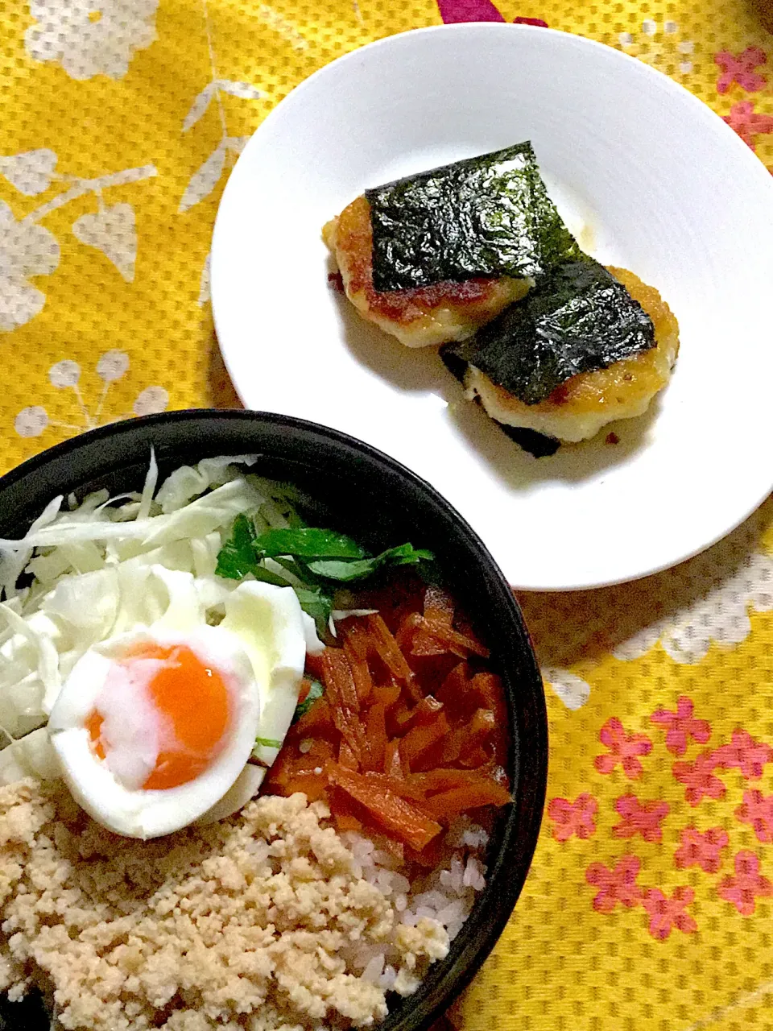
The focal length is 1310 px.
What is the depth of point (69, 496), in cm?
34.7
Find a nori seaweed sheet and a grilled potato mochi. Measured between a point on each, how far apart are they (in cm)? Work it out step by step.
Nori seaweed sheet: at (468, 224), depth ~ 40.1 cm
Grilled potato mochi: at (418, 303), depth ~ 39.2 cm
Gap across the image ~ 3.0 cm
Depth gap = 40.1 - 39.2 = 0.9 cm
Distance = sqrt(gap across the image**2 + depth gap**2) = sqrt(3.0**2 + 0.9**2) = 3.1 cm
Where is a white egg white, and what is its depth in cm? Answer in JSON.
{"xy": [142, 800], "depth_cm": 31.7}
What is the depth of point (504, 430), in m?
0.394
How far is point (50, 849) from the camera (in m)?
0.318
